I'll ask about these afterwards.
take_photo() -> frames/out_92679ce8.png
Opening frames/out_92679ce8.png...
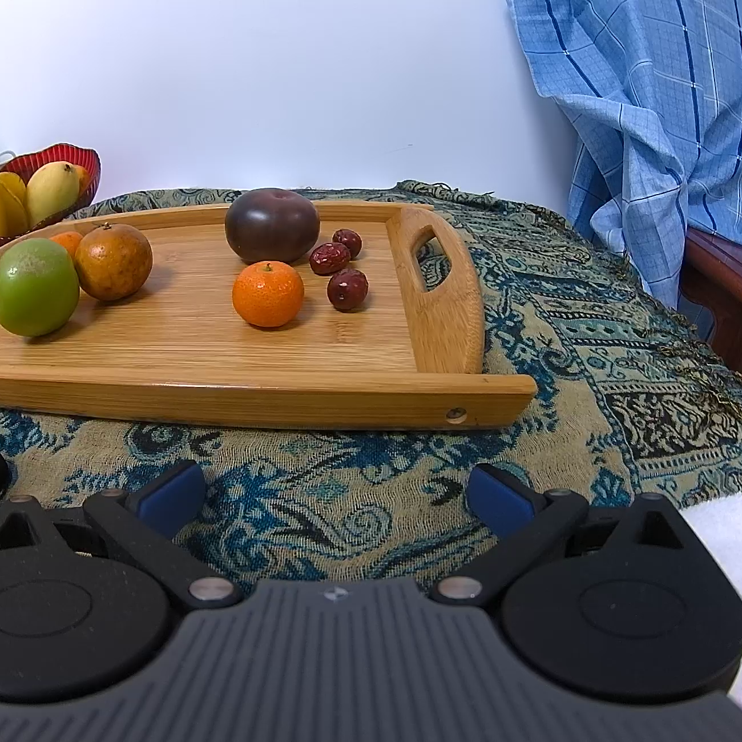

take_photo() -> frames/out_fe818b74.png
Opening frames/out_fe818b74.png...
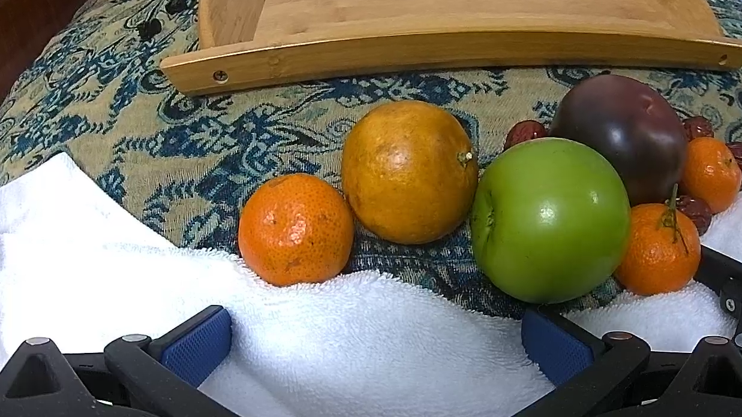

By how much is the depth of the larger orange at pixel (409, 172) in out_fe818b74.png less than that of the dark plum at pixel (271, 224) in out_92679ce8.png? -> 5 inches
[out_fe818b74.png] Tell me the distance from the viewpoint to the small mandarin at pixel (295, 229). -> approx. 6 inches
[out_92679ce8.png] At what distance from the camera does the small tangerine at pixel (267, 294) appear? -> approx. 8 inches
